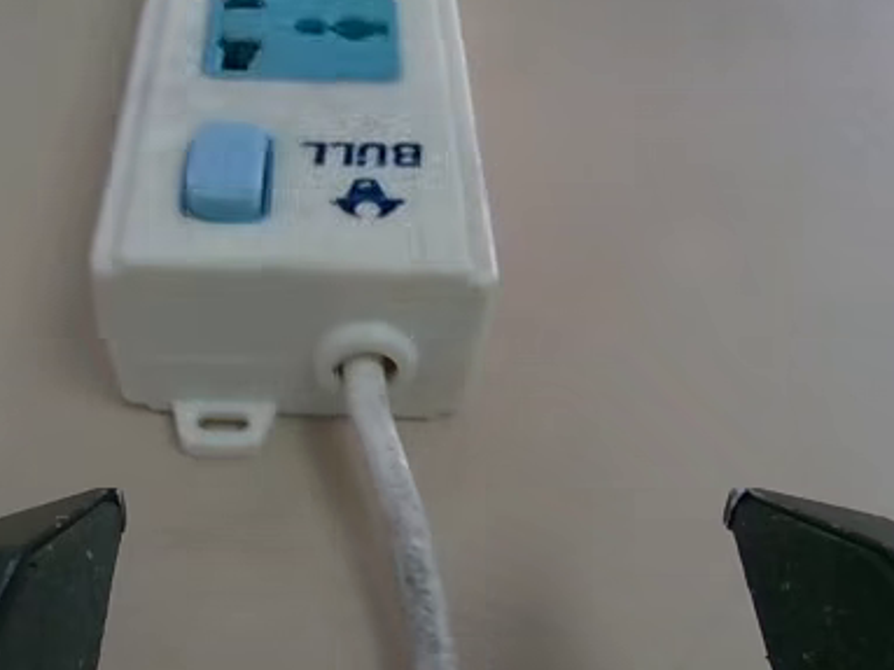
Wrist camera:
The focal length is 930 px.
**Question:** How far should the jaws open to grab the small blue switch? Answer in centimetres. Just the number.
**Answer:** 1.2

